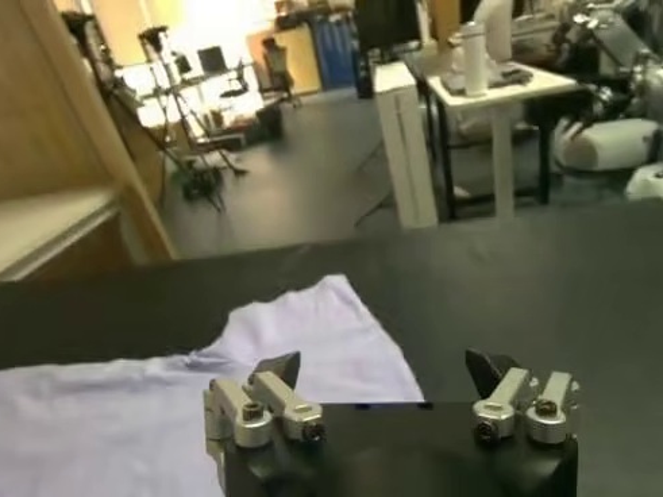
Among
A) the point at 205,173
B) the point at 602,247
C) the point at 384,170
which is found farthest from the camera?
the point at 205,173

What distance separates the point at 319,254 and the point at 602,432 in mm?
416

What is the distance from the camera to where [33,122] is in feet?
5.010

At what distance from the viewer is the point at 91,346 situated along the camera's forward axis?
1.860 ft

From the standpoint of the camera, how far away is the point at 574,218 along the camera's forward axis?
1.833ft

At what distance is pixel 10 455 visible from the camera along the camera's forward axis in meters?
0.418

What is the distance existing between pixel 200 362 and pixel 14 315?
0.404m

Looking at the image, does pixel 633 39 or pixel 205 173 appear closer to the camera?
pixel 633 39

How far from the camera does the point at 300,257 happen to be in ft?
2.109

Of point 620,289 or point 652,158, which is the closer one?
point 620,289

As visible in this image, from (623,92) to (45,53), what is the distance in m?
1.761

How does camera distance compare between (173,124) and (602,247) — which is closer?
(602,247)

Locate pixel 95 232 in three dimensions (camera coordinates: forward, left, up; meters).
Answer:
(1.346, 0.682, 0.044)

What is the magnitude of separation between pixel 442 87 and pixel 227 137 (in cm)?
389.4

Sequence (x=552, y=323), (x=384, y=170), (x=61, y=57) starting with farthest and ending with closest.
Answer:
(x=384, y=170) → (x=61, y=57) → (x=552, y=323)

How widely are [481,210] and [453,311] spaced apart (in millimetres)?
2124

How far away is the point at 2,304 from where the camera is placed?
0.743 metres

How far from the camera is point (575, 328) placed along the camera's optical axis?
1.281ft

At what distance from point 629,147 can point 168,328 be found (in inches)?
103.37

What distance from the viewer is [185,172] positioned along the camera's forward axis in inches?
151.87

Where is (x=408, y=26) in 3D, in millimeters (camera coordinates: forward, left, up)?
(1935, -339, 969)

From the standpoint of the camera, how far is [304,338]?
0.474 meters

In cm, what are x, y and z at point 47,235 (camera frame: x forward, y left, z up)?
(107.4, 65.0, 2.9)
